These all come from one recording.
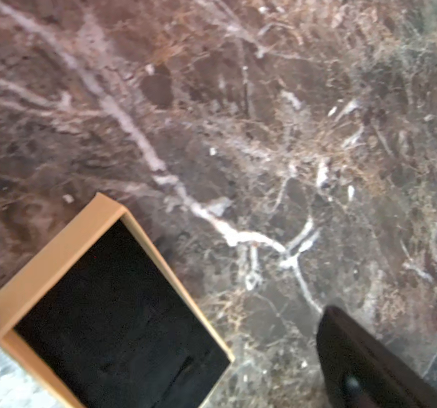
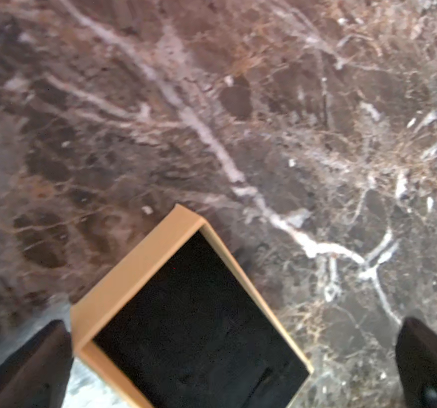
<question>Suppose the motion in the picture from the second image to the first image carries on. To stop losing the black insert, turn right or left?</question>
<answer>left</answer>
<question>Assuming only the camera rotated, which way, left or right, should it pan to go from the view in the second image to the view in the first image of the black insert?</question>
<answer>right</answer>
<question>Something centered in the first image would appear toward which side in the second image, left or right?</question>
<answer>right</answer>
